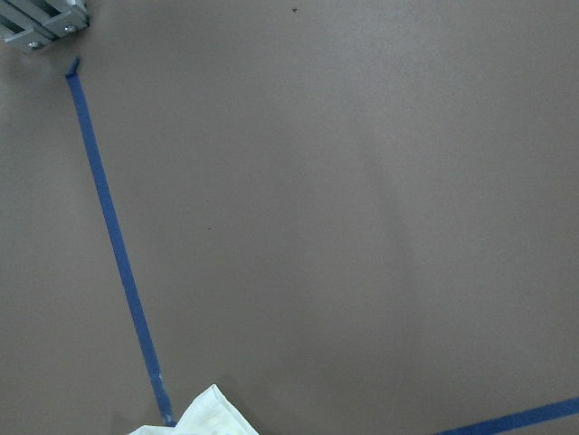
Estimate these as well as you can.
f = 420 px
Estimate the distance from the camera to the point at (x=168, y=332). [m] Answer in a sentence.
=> It's 0.316m away.
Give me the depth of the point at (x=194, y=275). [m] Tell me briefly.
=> Roughly 0.316m.
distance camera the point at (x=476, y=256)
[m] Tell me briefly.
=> Roughly 0.286m from the viewpoint.
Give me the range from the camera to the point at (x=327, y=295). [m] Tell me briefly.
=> About 0.300m.
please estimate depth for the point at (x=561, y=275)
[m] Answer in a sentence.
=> The camera is 0.276m from the point at (x=561, y=275).
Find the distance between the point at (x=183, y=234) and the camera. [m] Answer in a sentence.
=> Its depth is about 0.319m.
